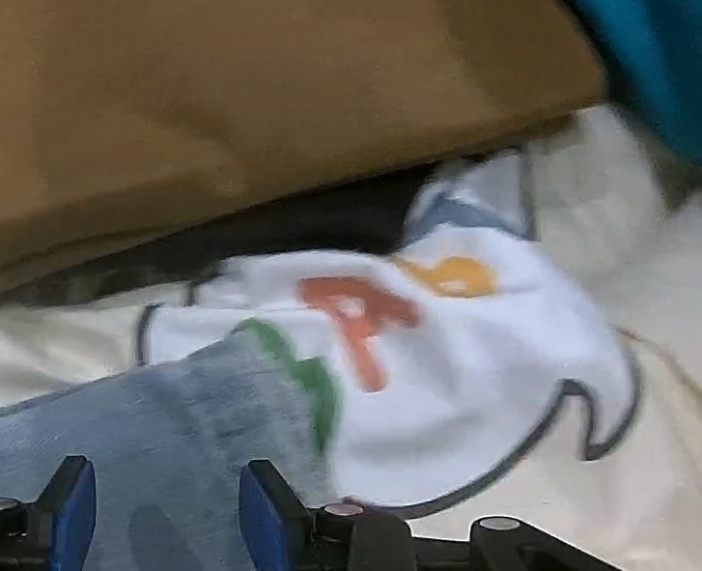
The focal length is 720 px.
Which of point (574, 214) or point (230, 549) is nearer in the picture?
point (230, 549)

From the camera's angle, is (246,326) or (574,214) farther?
(574,214)

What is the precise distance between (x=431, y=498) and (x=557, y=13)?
0.17 meters

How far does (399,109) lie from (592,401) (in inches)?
4.13

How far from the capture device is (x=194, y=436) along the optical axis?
196 millimetres

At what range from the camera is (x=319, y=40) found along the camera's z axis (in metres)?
0.22

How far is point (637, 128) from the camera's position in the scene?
272 millimetres

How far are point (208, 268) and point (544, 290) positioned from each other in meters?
0.11

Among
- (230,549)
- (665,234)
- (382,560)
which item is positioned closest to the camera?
(382,560)

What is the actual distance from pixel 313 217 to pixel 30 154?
0.296 ft

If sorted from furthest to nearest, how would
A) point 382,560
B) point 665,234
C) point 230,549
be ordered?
1. point 665,234
2. point 230,549
3. point 382,560

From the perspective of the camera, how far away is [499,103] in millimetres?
226

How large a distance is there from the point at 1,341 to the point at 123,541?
78mm

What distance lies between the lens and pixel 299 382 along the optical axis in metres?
0.21

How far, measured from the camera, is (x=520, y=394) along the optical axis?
0.20 meters

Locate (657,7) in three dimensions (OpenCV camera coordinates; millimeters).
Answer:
(109, -93, 215)

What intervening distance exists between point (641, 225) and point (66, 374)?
8.60 inches

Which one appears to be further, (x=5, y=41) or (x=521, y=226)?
(x=521, y=226)

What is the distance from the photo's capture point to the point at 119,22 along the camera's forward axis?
0.20 m

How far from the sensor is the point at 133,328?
0.22m

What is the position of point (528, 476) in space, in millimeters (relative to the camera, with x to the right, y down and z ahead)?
(54, 55, 201)

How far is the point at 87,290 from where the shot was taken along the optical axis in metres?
0.22

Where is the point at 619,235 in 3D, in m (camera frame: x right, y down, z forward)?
(0.105, -0.019, 0.263)
